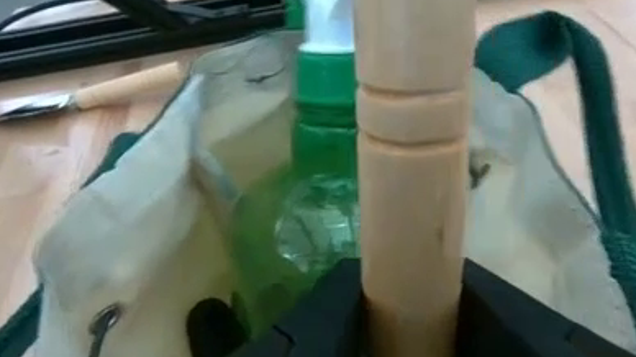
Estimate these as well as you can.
> Which of these two is further from the camera: the spot at pixel (x=623, y=164), the spot at pixel (x=274, y=354)?
The spot at pixel (x=623, y=164) is farther.
> depth check: the spot at pixel (x=582, y=143) vs the spot at pixel (x=68, y=271), which is farther
The spot at pixel (x=582, y=143) is deeper.
> Tell me the distance between the camera and the spot at pixel (x=381, y=180).
Roughly 77mm from the viewpoint.
> Need the closer of the spot at pixel (x=387, y=146) and the spot at pixel (x=79, y=213) to the camera.
The spot at pixel (x=387, y=146) sits closer.
> I'm wondering how far the spot at pixel (x=582, y=143) is from the spot at pixel (x=79, y=213).
Best guess: 313mm.
> Kindly provide the distance between the spot at pixel (x=623, y=164) and the spot at pixel (x=387, y=146).
Straight line: 147mm.
